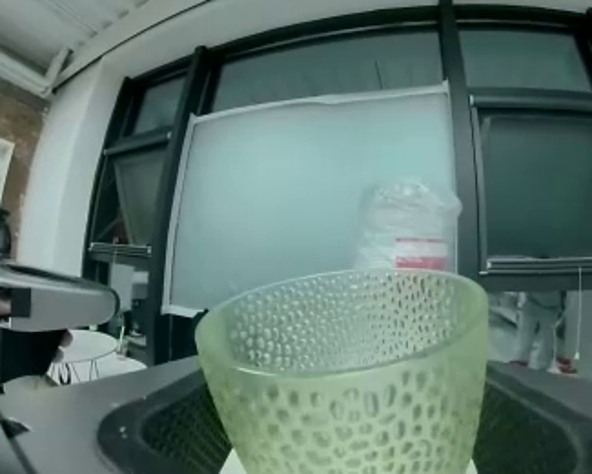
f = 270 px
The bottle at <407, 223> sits 2.0 ft from the camera.
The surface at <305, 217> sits 4.6 ft from the camera.
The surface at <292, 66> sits 5.5 ft from the camera.
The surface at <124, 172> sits 7.1 ft from the camera.
